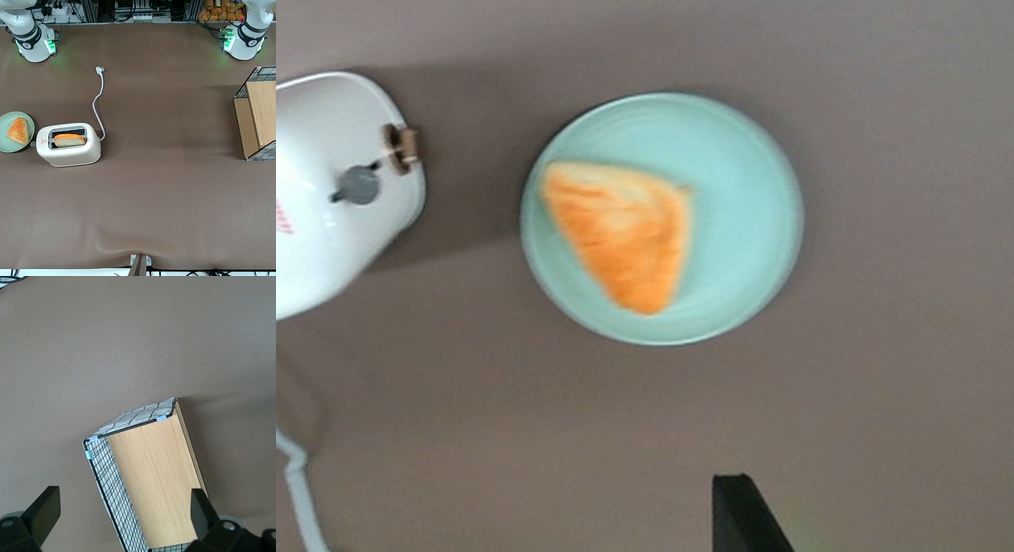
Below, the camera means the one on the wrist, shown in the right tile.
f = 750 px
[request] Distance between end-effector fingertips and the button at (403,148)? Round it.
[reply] Looks like 41cm.
